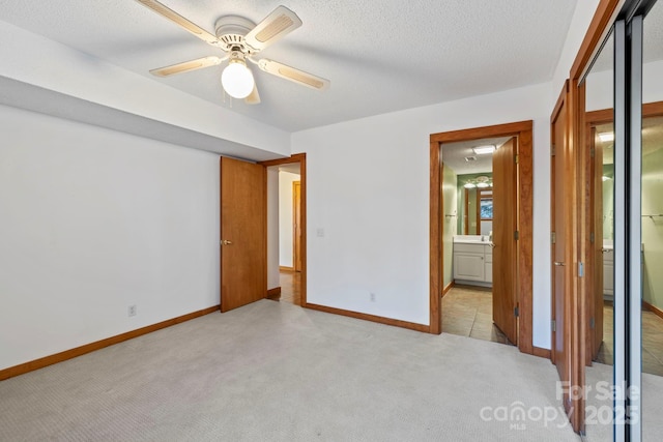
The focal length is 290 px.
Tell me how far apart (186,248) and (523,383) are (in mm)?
3560

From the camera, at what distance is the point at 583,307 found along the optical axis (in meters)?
1.56

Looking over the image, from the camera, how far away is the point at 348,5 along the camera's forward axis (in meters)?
1.62

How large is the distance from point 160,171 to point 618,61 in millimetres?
3682

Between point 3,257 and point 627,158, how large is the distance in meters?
3.82

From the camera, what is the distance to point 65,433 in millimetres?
1660

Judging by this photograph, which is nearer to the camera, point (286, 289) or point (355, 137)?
point (355, 137)

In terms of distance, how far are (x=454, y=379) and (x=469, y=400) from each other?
250mm

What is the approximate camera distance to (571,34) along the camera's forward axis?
1770 mm

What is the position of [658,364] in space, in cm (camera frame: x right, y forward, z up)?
(109, 98, -48)

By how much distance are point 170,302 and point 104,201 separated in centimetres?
130

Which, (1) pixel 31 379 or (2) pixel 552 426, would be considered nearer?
(2) pixel 552 426

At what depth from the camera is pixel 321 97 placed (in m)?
2.88

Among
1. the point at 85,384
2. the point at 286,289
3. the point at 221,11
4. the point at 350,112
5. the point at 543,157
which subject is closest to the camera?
the point at 221,11

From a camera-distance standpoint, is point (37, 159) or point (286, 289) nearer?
point (37, 159)

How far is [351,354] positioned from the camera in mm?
2617

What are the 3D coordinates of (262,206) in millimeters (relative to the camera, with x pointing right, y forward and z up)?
(-1047, 4438, 220)

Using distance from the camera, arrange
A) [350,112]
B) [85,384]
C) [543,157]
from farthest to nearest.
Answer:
[350,112] > [543,157] > [85,384]

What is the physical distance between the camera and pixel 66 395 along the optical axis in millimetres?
2000

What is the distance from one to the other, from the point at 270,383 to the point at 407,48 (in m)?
2.59

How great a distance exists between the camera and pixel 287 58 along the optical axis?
2.16 m

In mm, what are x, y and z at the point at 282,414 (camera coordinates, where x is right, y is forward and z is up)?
(-307, 1819, -1207)

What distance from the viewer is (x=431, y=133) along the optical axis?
309cm
